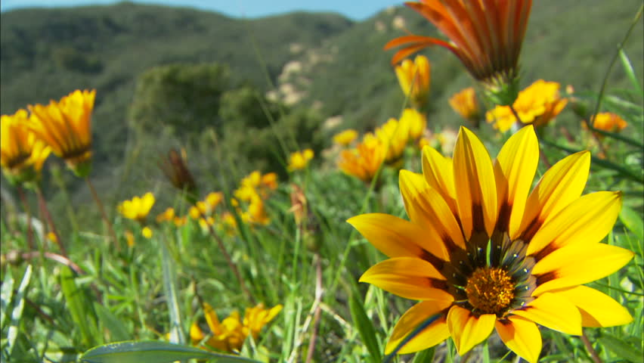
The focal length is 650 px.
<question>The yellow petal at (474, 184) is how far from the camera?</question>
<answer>19.6cm</answer>
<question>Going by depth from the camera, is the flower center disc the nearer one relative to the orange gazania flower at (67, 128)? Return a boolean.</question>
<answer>true</answer>
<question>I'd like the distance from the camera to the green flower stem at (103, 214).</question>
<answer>42.8cm</answer>
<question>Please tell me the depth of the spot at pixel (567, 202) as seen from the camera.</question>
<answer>18.4cm</answer>
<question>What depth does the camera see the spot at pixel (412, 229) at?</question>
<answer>18.7cm</answer>
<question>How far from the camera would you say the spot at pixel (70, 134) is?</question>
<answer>40.3cm</answer>
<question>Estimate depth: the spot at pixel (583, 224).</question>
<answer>18.1cm</answer>
